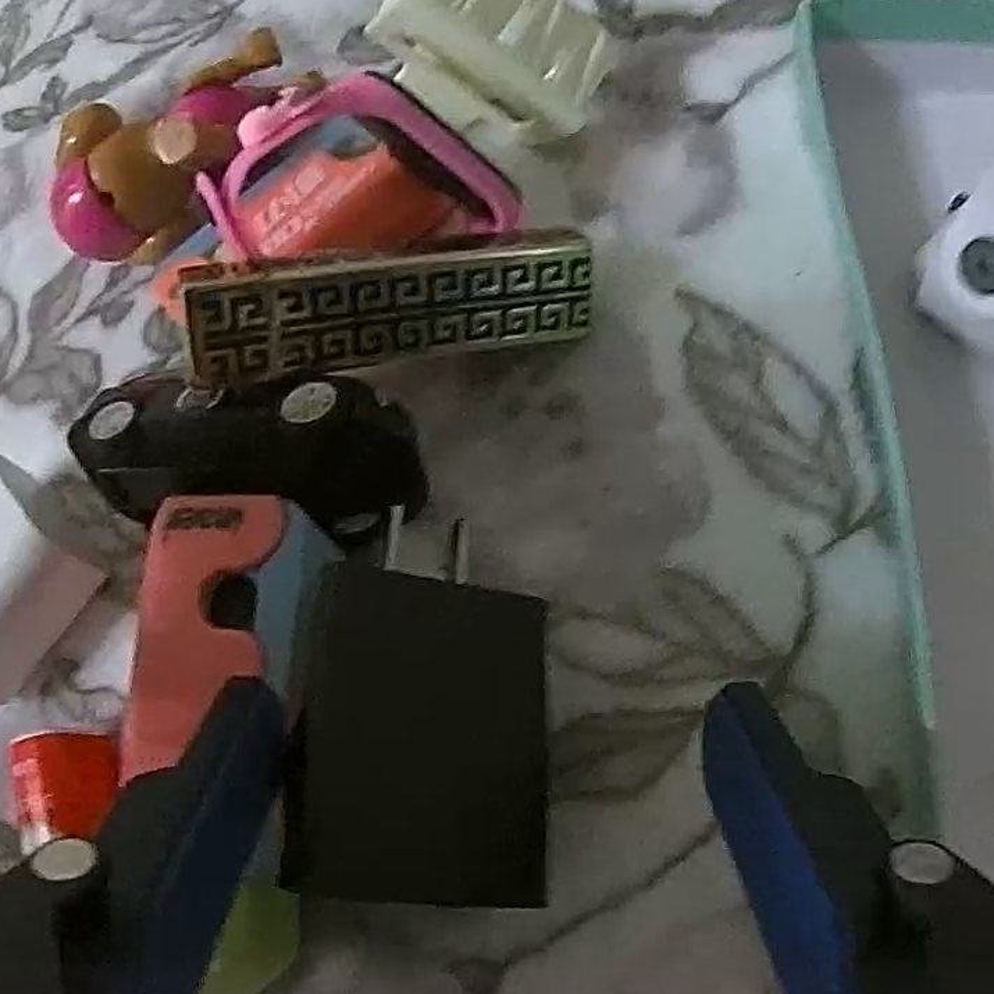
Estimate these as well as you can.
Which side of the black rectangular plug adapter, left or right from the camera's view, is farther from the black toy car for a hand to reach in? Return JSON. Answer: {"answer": "right"}
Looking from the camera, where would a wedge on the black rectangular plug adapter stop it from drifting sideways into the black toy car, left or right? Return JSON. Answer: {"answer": "left"}
